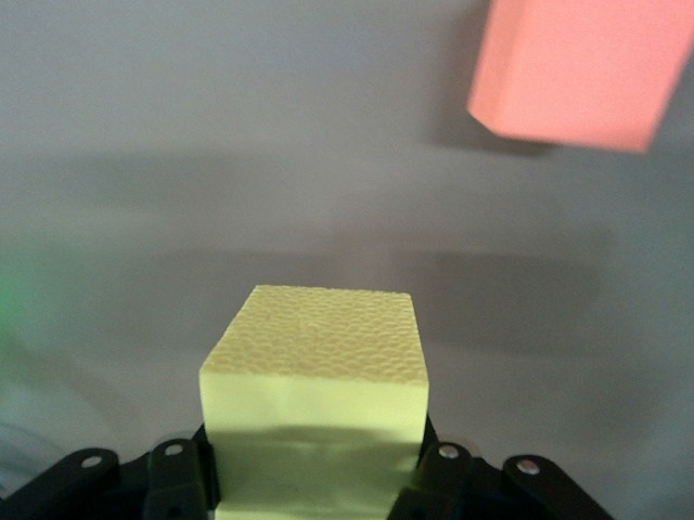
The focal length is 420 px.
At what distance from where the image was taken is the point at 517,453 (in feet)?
1.113

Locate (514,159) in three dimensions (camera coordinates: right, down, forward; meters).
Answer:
(0.089, -0.057, 0.227)

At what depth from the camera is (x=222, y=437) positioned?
0.372 ft

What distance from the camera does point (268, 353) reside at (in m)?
0.117

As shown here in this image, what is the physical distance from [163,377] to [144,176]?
0.528 ft

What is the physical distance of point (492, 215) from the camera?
24.4cm

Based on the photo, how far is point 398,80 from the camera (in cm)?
21.4

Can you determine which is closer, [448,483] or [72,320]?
[448,483]

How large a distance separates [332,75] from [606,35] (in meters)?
0.121

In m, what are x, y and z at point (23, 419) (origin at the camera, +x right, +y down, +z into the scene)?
(-0.280, 0.133, 0.357)

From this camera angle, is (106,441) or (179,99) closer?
(179,99)

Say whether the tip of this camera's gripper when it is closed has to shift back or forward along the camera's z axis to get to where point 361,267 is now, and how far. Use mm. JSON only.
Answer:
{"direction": "forward", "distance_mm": 103}

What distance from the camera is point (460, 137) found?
22.5 centimetres

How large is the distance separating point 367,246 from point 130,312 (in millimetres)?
175

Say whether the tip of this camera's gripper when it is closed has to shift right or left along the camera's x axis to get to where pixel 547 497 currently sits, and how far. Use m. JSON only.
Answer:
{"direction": "right", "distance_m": 0.055}

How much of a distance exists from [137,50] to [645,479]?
18.65 inches

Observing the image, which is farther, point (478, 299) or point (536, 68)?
point (478, 299)

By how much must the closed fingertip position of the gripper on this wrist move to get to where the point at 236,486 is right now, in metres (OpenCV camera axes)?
(-0.022, 0.001, -0.045)

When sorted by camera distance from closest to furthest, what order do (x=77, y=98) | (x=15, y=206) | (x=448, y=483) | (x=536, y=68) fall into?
(x=448, y=483)
(x=536, y=68)
(x=77, y=98)
(x=15, y=206)

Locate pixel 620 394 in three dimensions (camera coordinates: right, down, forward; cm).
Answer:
(19.8, 9.5, 30.5)

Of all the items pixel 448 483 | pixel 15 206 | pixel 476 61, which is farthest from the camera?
pixel 15 206

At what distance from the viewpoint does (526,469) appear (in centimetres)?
10.4

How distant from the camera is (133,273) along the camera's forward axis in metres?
0.279

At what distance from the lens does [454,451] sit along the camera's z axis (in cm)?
11.4

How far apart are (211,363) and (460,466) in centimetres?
7.0

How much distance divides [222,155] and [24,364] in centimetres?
24.7

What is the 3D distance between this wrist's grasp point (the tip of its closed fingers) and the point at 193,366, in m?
0.186
